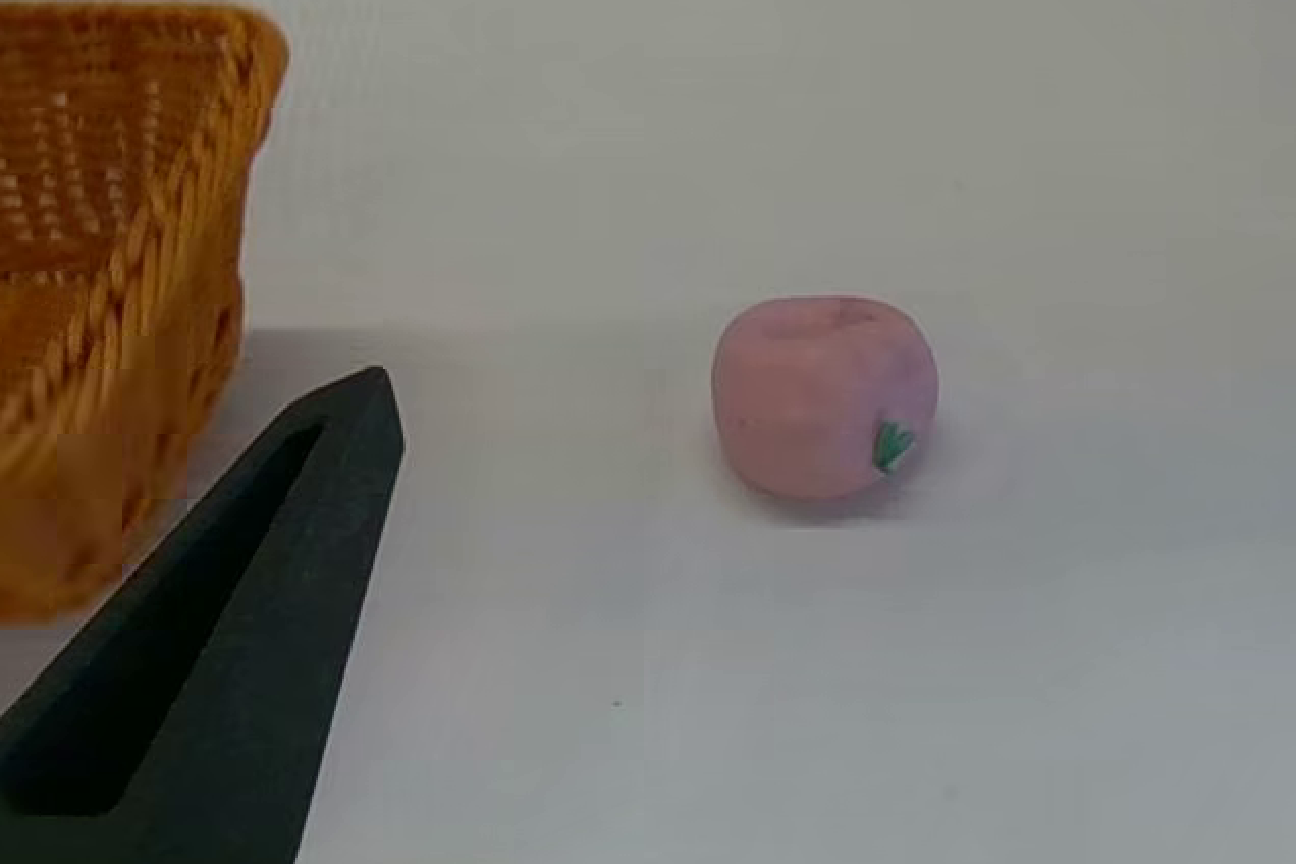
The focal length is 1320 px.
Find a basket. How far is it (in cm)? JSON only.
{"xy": [162, 270], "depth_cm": 32.9}
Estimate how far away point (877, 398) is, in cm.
36.4
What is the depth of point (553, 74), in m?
0.574
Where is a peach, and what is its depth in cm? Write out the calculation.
Location: (822, 396)
Edge pixels: (712, 404), (938, 404)
Apparent size = 938 - 712 = 226 px
Actual size ≈ 6.4 cm
Depth = focal length × actual size / apparent size = 1320 × 6.4 / 226 = 37.4 cm
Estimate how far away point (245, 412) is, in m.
0.425
